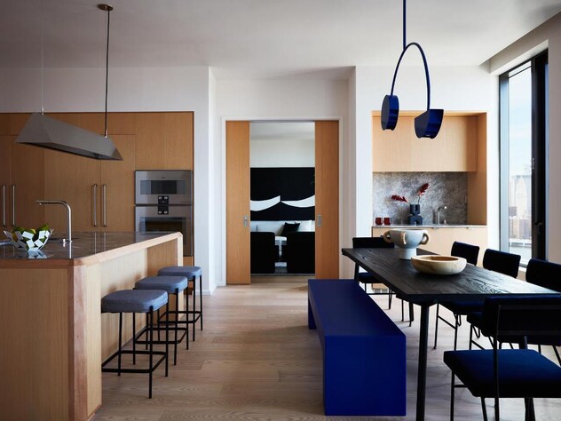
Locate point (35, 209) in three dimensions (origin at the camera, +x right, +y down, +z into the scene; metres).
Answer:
(-3.12, -0.02, 5.20)

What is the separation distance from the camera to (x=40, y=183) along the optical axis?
5.17 m

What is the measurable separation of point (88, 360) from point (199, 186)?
10.6 feet

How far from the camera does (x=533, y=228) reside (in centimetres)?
443

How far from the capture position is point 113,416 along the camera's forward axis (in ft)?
7.23

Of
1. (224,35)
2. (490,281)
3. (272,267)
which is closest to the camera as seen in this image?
(490,281)

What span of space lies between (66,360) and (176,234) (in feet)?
6.57

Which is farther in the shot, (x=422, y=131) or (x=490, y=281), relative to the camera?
(x=422, y=131)

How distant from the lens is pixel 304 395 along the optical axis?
2.43 metres

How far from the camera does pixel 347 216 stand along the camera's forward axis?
566 cm

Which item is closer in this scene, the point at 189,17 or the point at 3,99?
the point at 189,17

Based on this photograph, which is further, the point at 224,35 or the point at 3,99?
the point at 3,99

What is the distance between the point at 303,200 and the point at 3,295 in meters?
7.24

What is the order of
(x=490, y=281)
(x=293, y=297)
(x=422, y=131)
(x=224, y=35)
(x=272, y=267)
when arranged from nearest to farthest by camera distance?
(x=490, y=281) < (x=422, y=131) < (x=224, y=35) < (x=293, y=297) < (x=272, y=267)

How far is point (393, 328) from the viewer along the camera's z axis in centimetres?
229

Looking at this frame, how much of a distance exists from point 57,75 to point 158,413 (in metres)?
4.61

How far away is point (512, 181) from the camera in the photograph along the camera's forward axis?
5.02 metres

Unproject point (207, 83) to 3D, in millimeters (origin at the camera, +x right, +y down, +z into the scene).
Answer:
(-923, -1607, 5152)

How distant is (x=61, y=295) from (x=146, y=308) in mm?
513

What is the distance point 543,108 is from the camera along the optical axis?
169 inches

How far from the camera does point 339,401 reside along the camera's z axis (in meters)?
2.20

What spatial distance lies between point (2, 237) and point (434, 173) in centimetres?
584

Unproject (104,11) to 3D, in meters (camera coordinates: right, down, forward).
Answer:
(-1.62, -1.82, 3.76)
